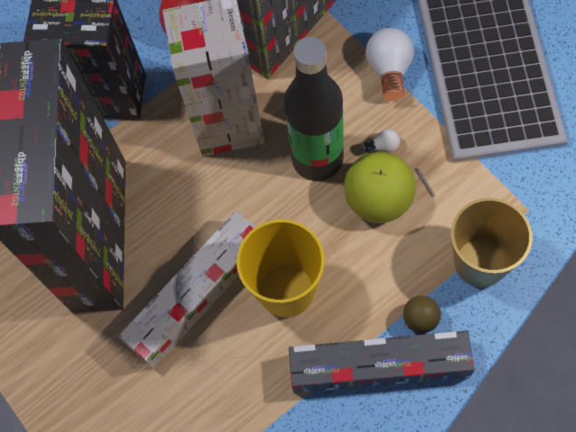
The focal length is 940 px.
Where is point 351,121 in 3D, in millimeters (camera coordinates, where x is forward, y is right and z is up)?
(1096, 74, 111)

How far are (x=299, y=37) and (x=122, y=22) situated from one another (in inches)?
8.74

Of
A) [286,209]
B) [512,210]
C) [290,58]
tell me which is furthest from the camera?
[290,58]

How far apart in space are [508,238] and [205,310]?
13.17 inches

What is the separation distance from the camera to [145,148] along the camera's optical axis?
43.28 inches

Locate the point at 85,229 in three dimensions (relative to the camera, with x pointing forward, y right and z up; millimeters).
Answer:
(886, -192, -13)

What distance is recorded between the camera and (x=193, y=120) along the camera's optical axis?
1.007 meters

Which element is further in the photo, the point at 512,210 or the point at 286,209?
the point at 286,209

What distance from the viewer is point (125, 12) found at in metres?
1.173

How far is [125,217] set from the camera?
3.505 ft

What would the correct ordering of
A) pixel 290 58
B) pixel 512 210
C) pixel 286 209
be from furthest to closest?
pixel 290 58, pixel 286 209, pixel 512 210

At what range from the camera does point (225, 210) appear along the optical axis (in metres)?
1.064

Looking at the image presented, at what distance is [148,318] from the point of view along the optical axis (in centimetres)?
98.4

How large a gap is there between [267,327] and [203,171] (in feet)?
0.661

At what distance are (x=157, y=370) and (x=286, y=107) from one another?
0.312 m

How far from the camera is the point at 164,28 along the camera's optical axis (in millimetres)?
1109

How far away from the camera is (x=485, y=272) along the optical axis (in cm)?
92.9

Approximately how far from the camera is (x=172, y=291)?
0.993m

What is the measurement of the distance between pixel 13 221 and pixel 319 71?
311mm

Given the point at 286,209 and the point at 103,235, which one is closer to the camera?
the point at 103,235

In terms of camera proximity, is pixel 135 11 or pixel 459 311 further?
pixel 135 11

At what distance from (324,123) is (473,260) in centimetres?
23.1

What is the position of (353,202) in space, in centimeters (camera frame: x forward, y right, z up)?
(100.7, 7.0, 1.4)
